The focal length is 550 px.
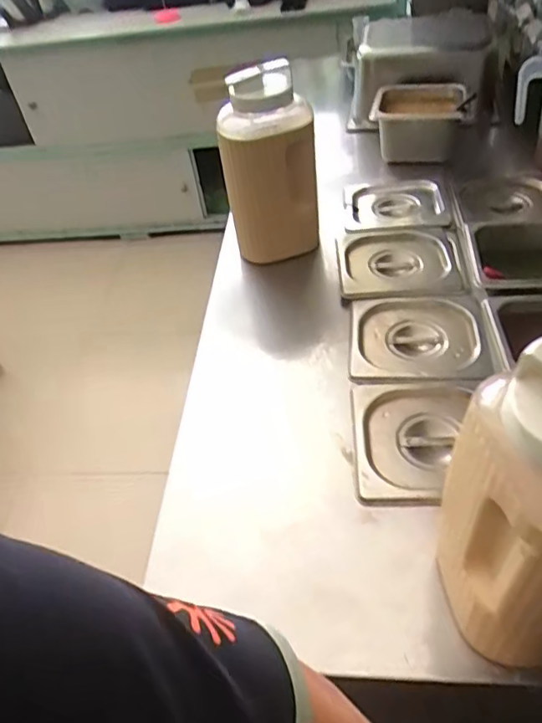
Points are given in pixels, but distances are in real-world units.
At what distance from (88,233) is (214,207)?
586mm

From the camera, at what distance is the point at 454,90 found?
40.84 inches

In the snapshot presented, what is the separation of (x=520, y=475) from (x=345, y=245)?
0.62 metres

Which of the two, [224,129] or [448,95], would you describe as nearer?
[224,129]

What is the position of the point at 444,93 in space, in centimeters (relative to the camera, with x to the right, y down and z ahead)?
(33.2, -51.3, 106.1)

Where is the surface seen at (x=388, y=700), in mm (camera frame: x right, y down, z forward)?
(99, 285, 466)

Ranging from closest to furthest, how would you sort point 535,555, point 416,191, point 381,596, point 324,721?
1. point 324,721
2. point 535,555
3. point 381,596
4. point 416,191

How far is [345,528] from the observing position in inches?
21.91

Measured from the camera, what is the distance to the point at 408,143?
100.9 cm

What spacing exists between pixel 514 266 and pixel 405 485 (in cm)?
45.7

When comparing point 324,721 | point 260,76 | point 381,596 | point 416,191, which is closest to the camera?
point 324,721

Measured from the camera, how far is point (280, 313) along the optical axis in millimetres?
882

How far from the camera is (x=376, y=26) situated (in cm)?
121.6

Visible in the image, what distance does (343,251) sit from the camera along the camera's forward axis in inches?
34.38

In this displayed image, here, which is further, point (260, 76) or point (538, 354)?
point (260, 76)

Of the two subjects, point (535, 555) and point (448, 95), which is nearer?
point (535, 555)

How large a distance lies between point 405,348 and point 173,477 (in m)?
0.34

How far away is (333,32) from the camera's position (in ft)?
5.88

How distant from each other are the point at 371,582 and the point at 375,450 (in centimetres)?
14.4

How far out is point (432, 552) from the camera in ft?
1.70

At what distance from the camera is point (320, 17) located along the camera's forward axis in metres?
1.71

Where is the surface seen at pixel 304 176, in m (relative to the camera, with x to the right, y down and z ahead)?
(0.049, -0.270, 0.808)

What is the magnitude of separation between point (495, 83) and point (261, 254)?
65.6 centimetres
